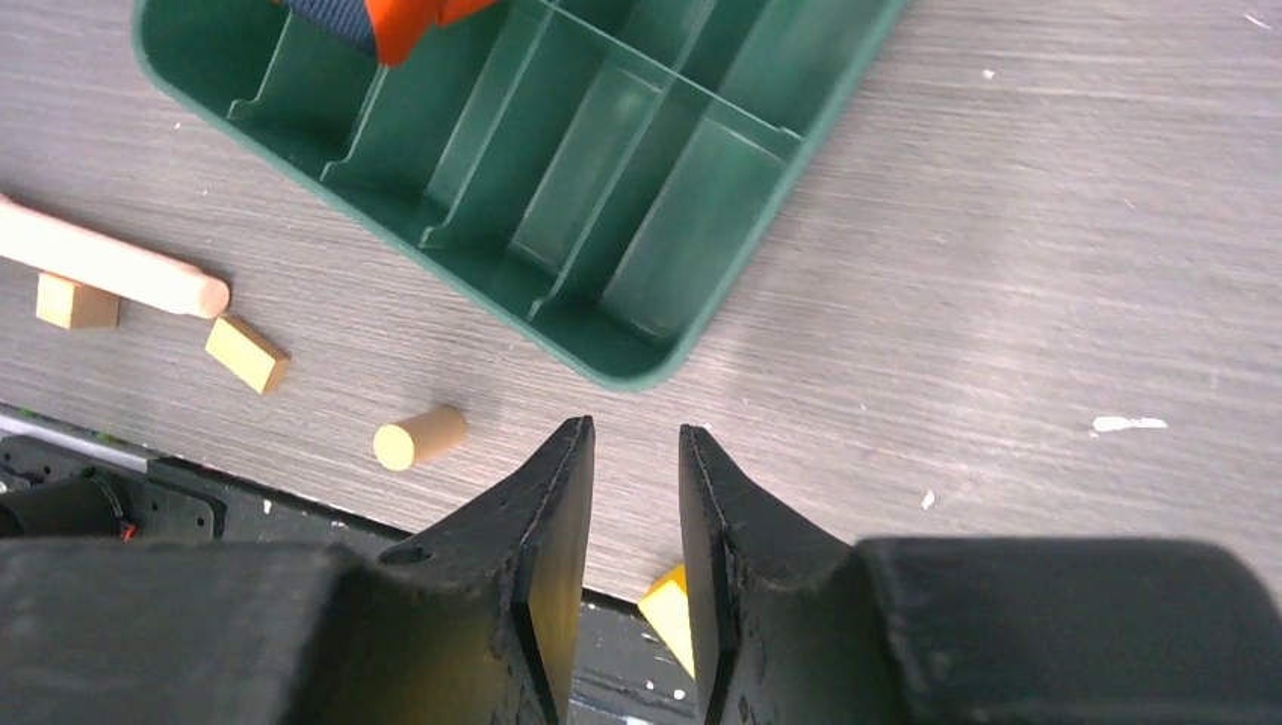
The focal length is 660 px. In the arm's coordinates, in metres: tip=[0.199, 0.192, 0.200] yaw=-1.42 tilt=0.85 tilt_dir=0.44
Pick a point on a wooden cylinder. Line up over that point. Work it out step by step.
Wooden cylinder: pixel (416, 438)
Going straight down, the gripper lands at: (754, 373)
Offset right in the image ≈ -0.164 m
Offset up in the image ≈ -0.036 m
Image right, in the arm's axes = (cos(yaw), sin(yaw)) = (cos(-1.42), sin(-1.42)) = (0.150, -0.989)
Image up, in the arm's axes = (-sin(yaw), cos(yaw)) = (0.989, 0.150)
Move = offset right · image right + offset up · image up = -0.164 · (0.150, -0.989) + (-0.036) · (0.989, 0.150) = (-0.060, 0.157) m
New position = tip + move = (0.199, 0.192) + (-0.060, 0.157) = (0.139, 0.349) m
Length of the move = √((-0.060)² + 0.157²) = 0.168 m
Lined up before moving (within 0.02 m)? 0.168 ≥ 0.02, so no
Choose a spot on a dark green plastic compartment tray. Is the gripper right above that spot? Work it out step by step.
Dark green plastic compartment tray: pixel (572, 157)
Going straight down, the gripper lands at: (754, 373)
Offset right in the image ≈ -0.095 m
Offset up in the image ≈ 0.109 m
Image right, in the arm's axes = (cos(yaw), sin(yaw)) = (cos(-1.42), sin(-1.42)) = (0.150, -0.989)
Image up, in the arm's axes = (-sin(yaw), cos(yaw)) = (0.989, 0.150)
Move = offset right · image right + offset up · image up = -0.095 · (0.150, -0.989) + 0.109 · (0.989, 0.150) = (0.094, 0.110) m
New position = tip + move = (0.199, 0.192) + (0.094, 0.110) = (0.293, 0.302) m
Length of the move = √(0.094² + 0.110²) = 0.145 m
Lined up (within 0.02 m)? 0.145 ≥ 0.02, so no
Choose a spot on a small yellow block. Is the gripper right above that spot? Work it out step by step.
Small yellow block: pixel (238, 346)
Going straight down, the gripper lands at: (754, 373)
Offset right in the image ≈ -0.312 m
Offset up in the image ≈ 0.007 m
Image right, in the arm's axes = (cos(yaw), sin(yaw)) = (cos(-1.42), sin(-1.42)) = (0.150, -0.989)
Image up, in the arm's axes = (-sin(yaw), cos(yaw)) = (0.989, 0.150)
Move = offset right · image right + offset up · image up = -0.312 · (0.150, -0.989) + 0.007 · (0.989, 0.150) = (-0.040, 0.310) m
New position = tip + move = (0.199, 0.192) + (-0.040, 0.310) = (0.159, 0.502) m
Length of the move = √((-0.040)² + 0.310²) = 0.313 m
Lined up (within 0.02 m)? 0.313 ≥ 0.02, so no
